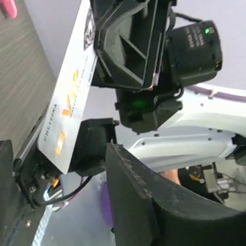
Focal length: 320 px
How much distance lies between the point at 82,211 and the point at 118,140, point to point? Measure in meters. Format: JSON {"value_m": 0.282}
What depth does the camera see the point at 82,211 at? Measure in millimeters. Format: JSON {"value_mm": 749}
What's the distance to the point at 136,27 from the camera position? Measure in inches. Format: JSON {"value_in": 10.6}
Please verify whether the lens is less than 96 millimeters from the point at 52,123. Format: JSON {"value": false}
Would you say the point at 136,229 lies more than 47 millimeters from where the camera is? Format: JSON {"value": true}
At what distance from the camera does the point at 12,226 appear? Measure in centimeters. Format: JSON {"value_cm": 45.1}
